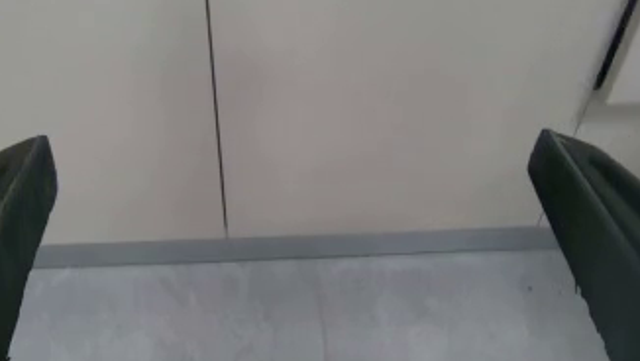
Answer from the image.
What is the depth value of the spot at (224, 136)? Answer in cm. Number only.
72.7
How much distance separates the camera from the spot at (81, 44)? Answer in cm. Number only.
61.9
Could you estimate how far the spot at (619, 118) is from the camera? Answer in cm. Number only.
77.6
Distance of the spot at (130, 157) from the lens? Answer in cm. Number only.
73.2
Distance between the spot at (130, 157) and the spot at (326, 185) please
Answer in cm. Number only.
24.3
